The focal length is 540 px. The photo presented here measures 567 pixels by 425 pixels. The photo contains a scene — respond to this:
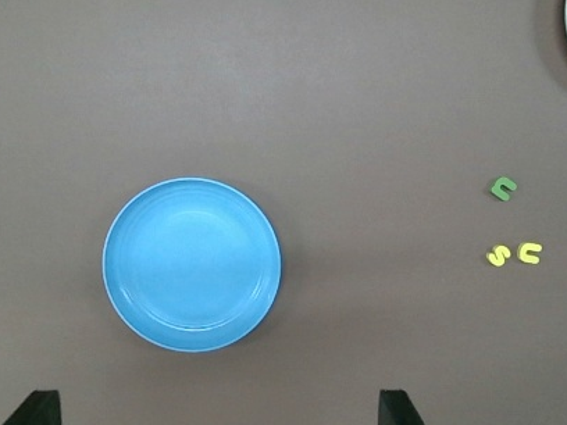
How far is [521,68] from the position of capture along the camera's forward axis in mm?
617

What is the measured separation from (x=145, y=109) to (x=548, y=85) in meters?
0.458

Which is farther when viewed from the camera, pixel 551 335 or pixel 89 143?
pixel 551 335

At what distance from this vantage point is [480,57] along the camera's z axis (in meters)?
0.612

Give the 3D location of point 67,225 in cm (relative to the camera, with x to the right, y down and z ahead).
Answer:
(-24.9, 1.5, 60.7)

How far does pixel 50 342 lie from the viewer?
622mm

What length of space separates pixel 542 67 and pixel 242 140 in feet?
1.149

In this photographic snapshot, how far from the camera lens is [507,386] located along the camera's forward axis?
66.1cm

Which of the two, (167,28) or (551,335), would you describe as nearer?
(167,28)

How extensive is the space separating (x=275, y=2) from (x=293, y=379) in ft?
1.429

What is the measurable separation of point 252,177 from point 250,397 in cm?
26.3

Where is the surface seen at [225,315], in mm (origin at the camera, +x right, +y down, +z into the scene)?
(-67, 119, 621)

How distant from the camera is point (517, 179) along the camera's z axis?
2.072 ft

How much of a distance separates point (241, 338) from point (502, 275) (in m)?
0.313

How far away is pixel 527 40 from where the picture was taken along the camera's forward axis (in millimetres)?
613

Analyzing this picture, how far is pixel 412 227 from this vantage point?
631 millimetres

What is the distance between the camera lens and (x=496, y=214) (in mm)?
635

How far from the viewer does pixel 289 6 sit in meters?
0.592

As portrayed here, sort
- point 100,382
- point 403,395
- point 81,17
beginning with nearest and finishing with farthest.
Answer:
point 403,395
point 81,17
point 100,382

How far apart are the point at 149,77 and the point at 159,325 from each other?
0.283 meters

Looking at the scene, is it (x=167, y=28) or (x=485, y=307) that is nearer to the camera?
(x=167, y=28)

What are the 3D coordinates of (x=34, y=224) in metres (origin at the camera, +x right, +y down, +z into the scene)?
(-0.287, 0.014, 0.604)

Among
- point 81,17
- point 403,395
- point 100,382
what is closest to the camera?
point 403,395
